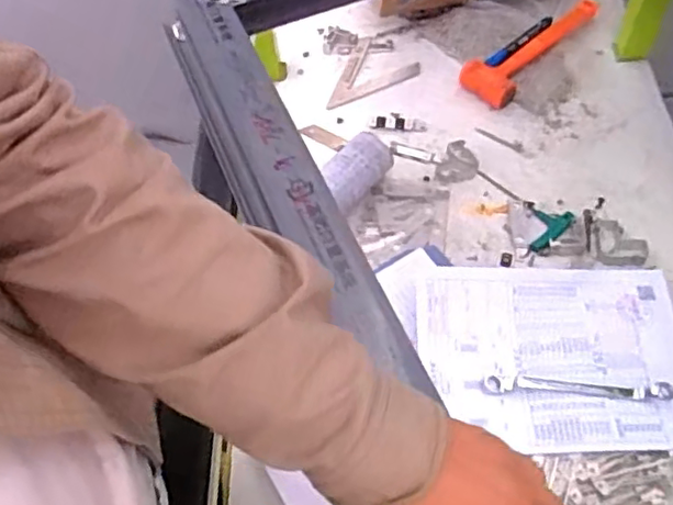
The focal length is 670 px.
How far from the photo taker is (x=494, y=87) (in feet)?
3.22

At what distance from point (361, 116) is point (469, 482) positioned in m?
0.72

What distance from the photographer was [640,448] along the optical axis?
68.6 cm

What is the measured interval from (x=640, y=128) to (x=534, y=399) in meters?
0.46

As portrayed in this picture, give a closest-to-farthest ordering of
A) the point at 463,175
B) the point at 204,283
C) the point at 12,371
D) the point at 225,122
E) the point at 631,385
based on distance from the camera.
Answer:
the point at 12,371 → the point at 204,283 → the point at 225,122 → the point at 631,385 → the point at 463,175

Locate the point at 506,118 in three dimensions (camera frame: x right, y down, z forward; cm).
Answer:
(24.6, -19.5, 97.5)

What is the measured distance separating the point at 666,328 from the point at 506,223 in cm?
22.8

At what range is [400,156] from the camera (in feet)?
3.13

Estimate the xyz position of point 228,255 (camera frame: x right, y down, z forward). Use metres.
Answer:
(-0.052, 0.001, 0.321)

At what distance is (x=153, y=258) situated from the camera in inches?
11.83

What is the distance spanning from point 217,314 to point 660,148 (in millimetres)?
786

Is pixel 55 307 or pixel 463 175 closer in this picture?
pixel 55 307

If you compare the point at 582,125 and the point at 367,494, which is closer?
the point at 367,494

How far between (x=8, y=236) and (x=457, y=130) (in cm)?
76.7

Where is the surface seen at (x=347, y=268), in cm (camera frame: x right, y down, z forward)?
(0.8, 1.2, 51.0)

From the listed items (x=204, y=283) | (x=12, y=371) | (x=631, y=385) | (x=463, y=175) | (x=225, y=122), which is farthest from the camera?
(x=463, y=175)

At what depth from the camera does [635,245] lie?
829 millimetres

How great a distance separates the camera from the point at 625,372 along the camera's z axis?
724 millimetres

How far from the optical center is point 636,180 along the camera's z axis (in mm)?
885

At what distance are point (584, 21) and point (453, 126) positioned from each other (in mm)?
312

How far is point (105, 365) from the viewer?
1.053 ft

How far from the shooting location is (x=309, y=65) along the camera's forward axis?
3.517ft

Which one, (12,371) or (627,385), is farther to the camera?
(627,385)
